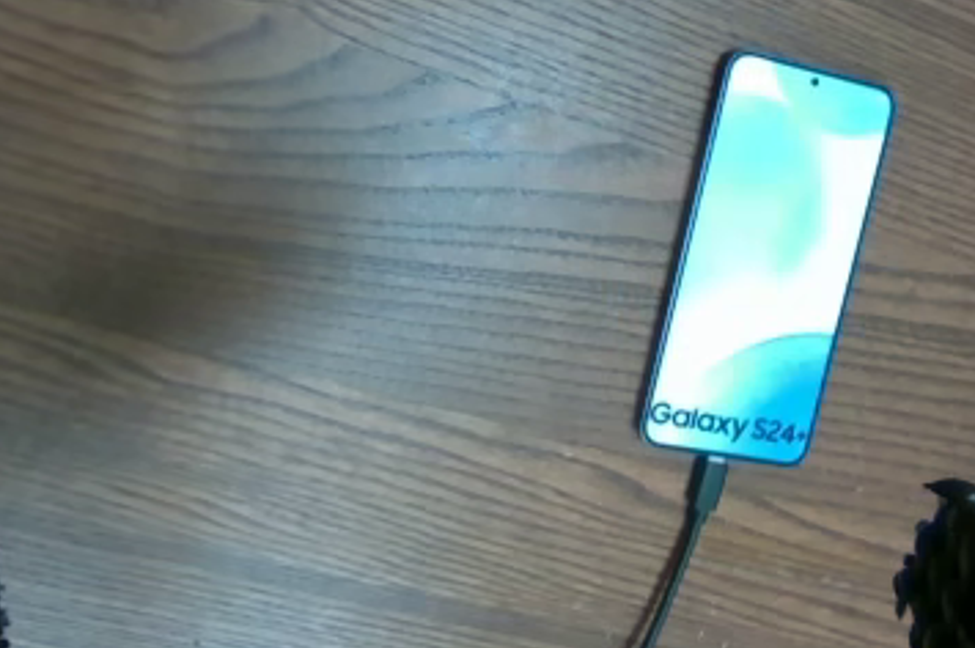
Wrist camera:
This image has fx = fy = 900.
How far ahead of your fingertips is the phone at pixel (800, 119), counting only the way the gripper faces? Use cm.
Close to 25.6 cm.
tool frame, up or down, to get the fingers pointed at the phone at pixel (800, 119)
Move down.
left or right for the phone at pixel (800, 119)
Right.
